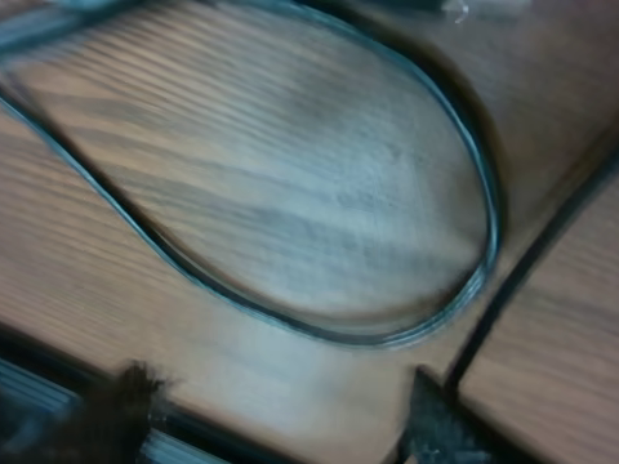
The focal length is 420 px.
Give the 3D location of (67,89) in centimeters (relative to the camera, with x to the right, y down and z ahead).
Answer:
(-7.4, -4.3, 12.3)

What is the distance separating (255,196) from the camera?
129 mm

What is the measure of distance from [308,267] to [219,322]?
0.206ft

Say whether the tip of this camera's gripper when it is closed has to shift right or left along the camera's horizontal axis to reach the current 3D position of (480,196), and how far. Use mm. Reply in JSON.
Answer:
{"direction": "right", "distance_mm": 48}

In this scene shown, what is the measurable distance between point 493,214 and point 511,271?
0.022 meters

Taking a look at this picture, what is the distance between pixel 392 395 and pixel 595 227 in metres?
0.107

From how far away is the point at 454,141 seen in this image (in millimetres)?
100

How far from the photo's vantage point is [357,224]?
125 mm

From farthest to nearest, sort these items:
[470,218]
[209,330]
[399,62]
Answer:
1. [209,330]
2. [470,218]
3. [399,62]

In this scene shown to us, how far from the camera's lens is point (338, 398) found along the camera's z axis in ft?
0.640

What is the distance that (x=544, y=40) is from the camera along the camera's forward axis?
8.2 cm

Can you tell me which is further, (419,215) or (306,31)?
(419,215)

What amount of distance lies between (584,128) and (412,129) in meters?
0.035

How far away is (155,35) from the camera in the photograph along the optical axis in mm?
104

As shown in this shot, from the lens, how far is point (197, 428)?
0.853 feet

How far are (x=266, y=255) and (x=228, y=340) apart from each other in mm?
65

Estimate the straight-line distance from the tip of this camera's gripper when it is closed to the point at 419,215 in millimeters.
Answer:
57

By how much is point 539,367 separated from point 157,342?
171 mm

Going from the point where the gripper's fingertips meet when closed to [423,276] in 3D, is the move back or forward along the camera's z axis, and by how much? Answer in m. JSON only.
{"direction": "forward", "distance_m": 0.036}

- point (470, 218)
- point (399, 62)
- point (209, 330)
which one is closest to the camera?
point (399, 62)

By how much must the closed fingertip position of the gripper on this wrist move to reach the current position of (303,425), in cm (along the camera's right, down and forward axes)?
(0.2, 7.0, 13.0)

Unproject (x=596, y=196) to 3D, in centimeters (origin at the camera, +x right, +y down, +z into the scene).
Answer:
(6.6, -0.8, 9.9)

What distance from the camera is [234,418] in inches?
9.68

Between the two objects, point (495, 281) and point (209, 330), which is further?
point (209, 330)

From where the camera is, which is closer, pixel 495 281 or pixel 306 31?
pixel 306 31

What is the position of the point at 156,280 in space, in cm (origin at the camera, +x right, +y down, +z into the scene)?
(-6.5, 2.1, 17.5)

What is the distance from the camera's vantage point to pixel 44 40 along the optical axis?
11.4 cm
